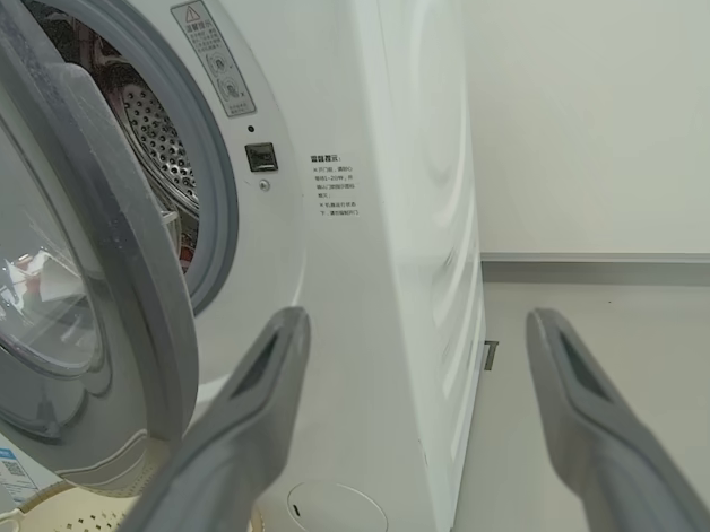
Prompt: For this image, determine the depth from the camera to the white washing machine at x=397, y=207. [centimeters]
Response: About 39.6 centimeters.

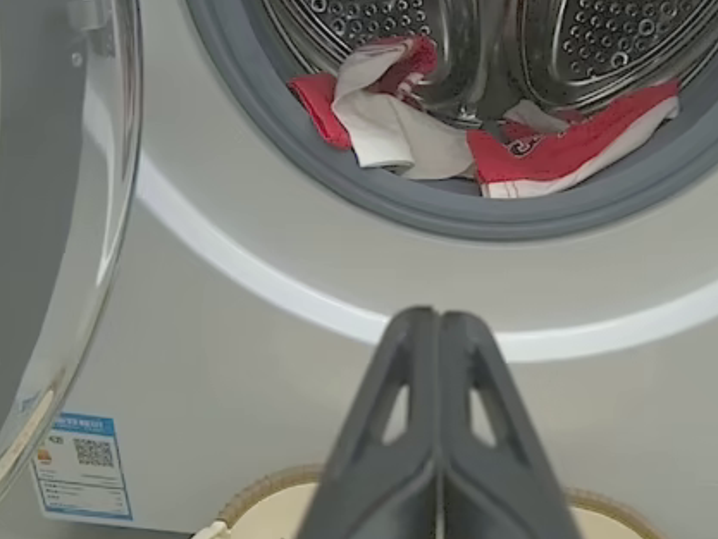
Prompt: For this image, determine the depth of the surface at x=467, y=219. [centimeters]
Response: About 47.6 centimeters.

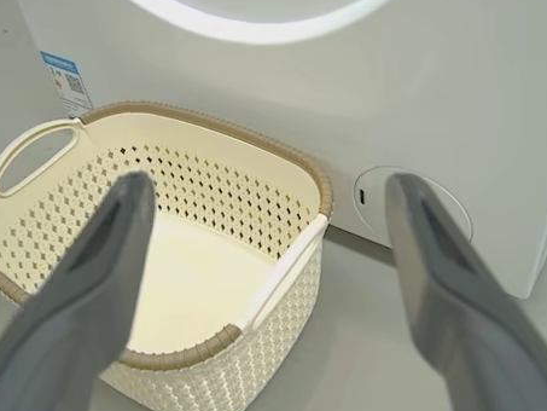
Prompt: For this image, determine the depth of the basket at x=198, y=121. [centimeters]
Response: About 54.2 centimeters.

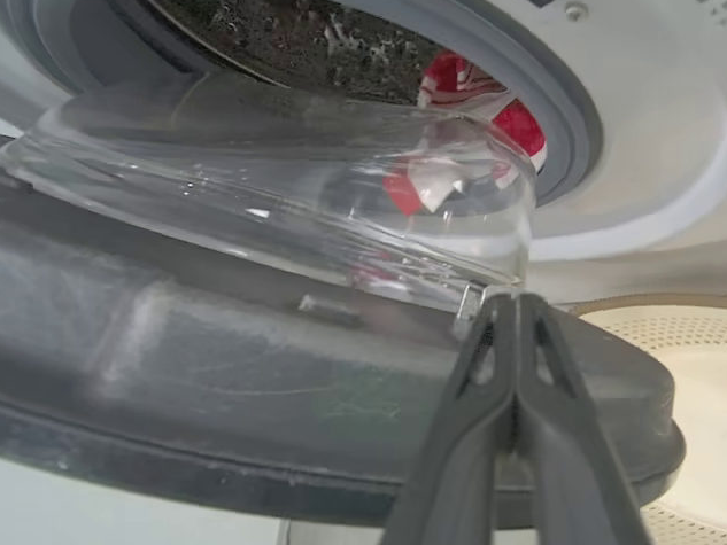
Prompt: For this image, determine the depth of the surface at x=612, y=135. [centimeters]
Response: About 25.4 centimeters.

